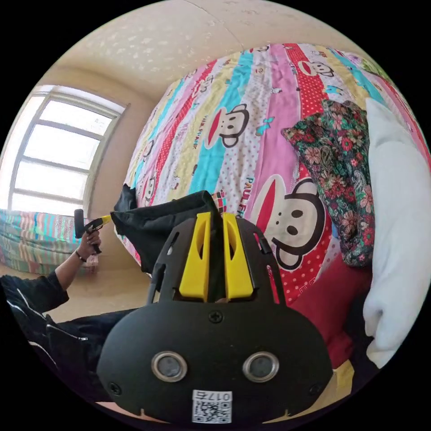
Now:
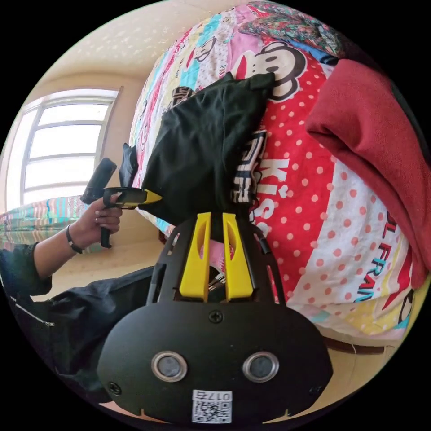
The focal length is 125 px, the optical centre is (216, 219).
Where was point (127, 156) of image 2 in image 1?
[127, 201]
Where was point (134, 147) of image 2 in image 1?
[134, 191]
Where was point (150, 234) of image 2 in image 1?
[134, 262]
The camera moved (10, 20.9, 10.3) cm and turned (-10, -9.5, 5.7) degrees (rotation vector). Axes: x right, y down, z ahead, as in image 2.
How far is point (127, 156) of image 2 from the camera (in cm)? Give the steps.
Match in image 1: (127, 201)
Lens distortion: too large to triangulate
Depth by eye ≈ 59.7 cm
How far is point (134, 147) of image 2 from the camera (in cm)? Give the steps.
Match in image 1: (134, 191)
Lens distortion: too large to triangulate
Depth by eye ≈ 62.4 cm
